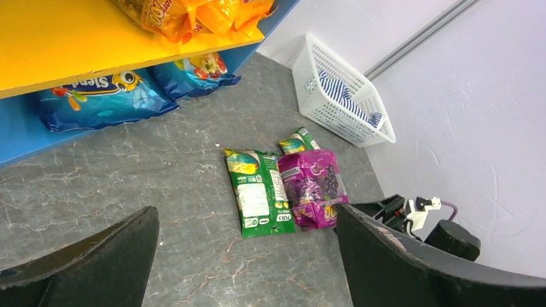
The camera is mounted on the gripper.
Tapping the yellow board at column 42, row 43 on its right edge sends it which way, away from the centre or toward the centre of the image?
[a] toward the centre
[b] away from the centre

[b] away from the centre

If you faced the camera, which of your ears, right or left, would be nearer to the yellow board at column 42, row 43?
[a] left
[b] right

[b] right

